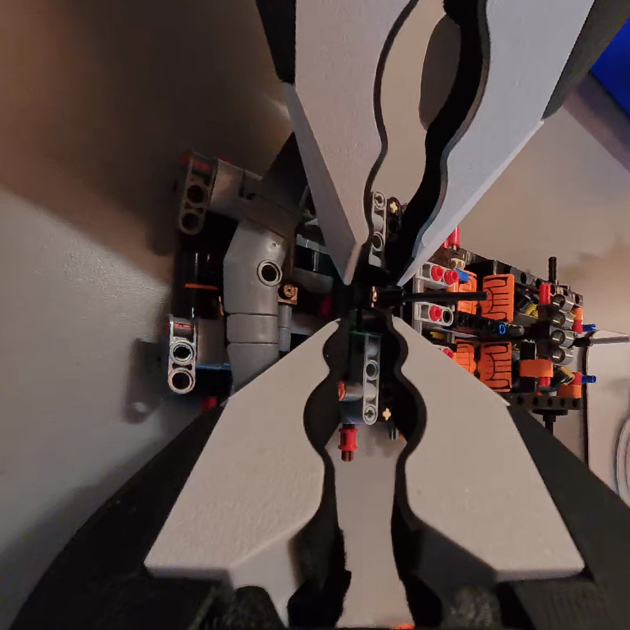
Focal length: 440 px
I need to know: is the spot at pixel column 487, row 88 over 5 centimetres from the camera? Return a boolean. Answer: true
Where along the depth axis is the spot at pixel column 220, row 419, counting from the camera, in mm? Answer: Roughly 92 millimetres from the viewpoint.
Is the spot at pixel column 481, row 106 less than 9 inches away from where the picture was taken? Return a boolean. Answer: true
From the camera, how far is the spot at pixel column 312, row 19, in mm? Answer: Depth: 97 millimetres.
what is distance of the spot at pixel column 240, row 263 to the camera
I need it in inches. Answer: About 5.0 inches.
